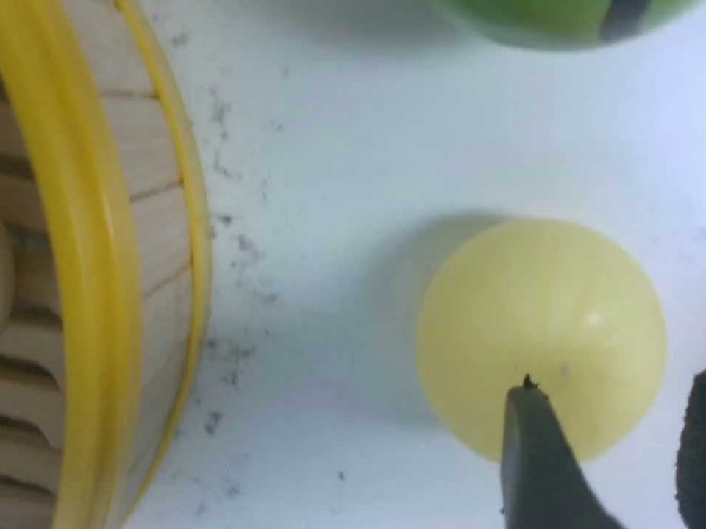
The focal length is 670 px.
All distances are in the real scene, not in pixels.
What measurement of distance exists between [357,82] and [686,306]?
3.83 inches

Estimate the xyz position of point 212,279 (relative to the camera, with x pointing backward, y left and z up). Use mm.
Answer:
(-168, 36, -4)

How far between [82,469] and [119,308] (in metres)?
0.027

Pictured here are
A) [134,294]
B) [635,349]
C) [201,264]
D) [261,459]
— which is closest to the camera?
[134,294]

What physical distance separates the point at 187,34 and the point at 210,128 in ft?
0.071

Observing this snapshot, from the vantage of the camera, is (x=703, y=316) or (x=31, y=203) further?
(x=703, y=316)

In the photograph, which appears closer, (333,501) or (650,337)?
(650,337)

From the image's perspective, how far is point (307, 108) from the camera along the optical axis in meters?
0.159

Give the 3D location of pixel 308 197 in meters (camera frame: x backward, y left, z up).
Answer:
(-0.164, 0.011, 0.017)

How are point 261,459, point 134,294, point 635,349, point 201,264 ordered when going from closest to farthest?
point 134,294 → point 635,349 → point 201,264 → point 261,459

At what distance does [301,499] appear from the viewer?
0.588 ft

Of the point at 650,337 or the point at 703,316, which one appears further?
the point at 703,316

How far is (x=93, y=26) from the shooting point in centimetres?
11.8

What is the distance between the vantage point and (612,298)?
0.133 m

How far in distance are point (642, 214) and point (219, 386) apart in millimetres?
114

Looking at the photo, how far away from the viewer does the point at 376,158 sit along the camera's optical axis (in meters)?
0.161

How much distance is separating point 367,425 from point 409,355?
0.022 metres

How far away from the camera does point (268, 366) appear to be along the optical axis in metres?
0.173

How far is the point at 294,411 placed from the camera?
0.175 metres

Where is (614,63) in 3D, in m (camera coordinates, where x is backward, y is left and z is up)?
(-0.155, -0.060, 0.046)

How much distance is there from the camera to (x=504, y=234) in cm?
14.4

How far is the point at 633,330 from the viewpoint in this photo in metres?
0.133

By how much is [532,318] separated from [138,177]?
0.262 ft
